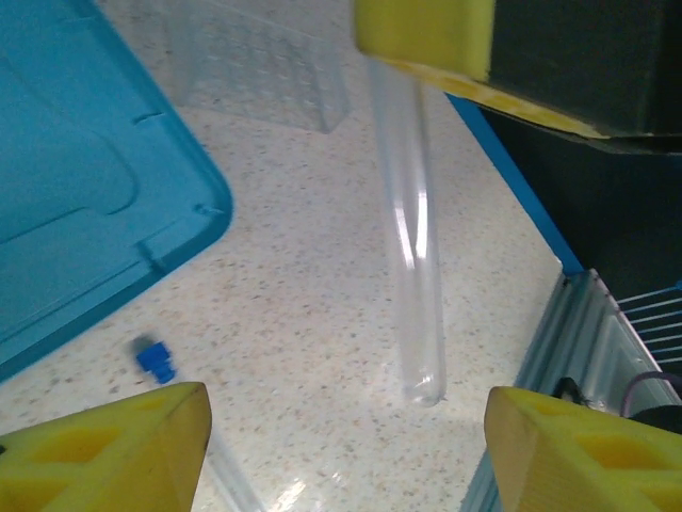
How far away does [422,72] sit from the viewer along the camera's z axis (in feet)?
0.331

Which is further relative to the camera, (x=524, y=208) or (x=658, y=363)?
(x=658, y=363)

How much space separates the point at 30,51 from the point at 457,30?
26.7 cm

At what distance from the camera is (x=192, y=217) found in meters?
0.264

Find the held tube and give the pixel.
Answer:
(413, 245)

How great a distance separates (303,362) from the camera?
0.278 m

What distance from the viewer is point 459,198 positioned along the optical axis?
1.503 feet

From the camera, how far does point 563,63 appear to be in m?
0.079

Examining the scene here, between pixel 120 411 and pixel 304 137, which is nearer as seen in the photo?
pixel 120 411

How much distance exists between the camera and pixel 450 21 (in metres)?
0.085

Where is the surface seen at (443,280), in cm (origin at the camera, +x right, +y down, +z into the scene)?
(9.7, 2.3, 39.3)

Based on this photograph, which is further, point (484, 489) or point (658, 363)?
point (658, 363)

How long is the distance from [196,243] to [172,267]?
0.97 inches

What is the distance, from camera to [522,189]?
0.575 m

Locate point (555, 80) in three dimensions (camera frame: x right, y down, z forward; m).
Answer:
(0.042, -0.034, 0.081)

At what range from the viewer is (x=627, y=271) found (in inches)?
22.27

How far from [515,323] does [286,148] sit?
296mm

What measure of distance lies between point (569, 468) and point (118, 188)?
0.835 feet
